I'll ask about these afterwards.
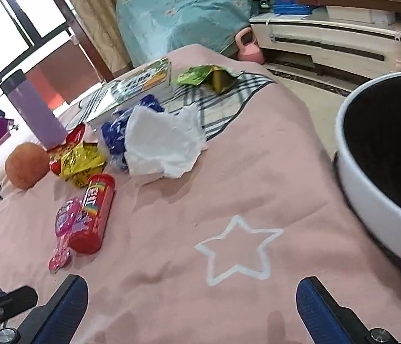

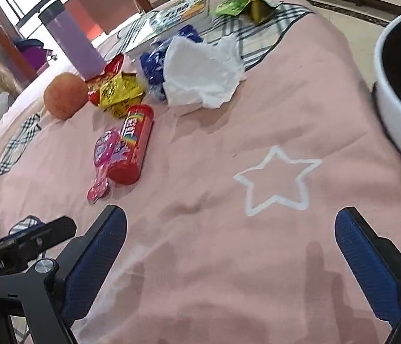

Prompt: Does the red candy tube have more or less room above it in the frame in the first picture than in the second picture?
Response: more

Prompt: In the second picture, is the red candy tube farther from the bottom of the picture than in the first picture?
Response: yes

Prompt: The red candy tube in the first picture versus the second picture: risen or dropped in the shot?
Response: dropped

